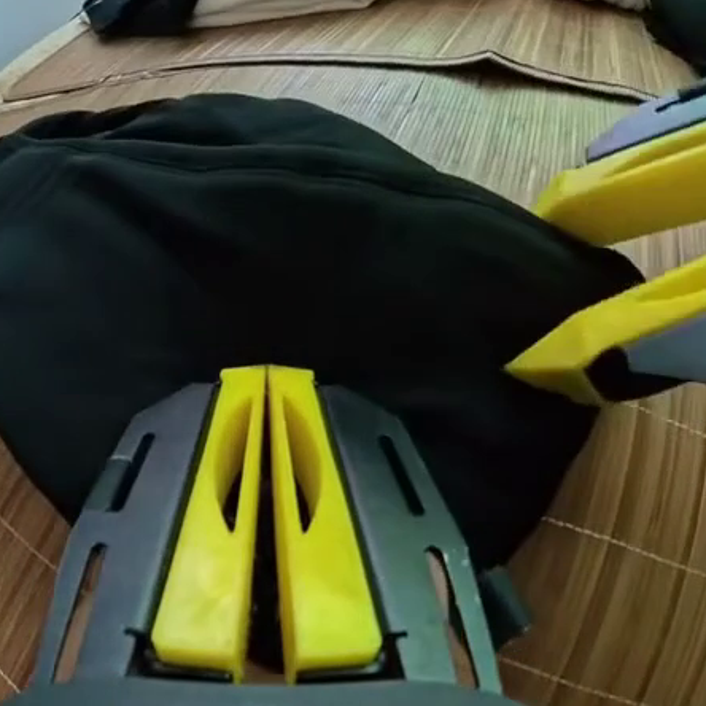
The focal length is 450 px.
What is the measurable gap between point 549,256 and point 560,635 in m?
0.157

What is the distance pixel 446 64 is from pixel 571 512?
372 mm

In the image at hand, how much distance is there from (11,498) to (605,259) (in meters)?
0.356

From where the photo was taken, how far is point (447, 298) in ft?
0.605

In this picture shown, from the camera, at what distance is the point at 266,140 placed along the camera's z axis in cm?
25.6

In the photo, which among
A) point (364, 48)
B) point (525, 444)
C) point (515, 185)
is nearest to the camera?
point (525, 444)

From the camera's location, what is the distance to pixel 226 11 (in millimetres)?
514

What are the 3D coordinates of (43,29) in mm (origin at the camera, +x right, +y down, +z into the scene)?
(-1152, -1345, 1238)

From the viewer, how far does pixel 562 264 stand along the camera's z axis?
181 mm

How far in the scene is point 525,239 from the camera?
0.603ft

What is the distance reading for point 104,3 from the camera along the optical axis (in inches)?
28.85

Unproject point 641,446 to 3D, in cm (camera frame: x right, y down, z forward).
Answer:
(14.0, 4.1, 19.1)

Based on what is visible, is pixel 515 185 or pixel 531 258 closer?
pixel 531 258

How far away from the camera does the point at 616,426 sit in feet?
0.647

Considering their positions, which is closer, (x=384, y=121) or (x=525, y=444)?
(x=525, y=444)

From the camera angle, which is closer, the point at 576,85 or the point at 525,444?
the point at 525,444

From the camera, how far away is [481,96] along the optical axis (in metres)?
0.339

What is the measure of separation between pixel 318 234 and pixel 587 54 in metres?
0.378

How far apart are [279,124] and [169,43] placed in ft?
1.603

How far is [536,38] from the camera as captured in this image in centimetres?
37.3

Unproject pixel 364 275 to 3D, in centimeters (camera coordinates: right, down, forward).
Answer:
(0.6, -3.3, 19.1)

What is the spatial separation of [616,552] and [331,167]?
22.0cm

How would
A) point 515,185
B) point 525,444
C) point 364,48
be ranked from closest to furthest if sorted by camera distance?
point 525,444 → point 515,185 → point 364,48
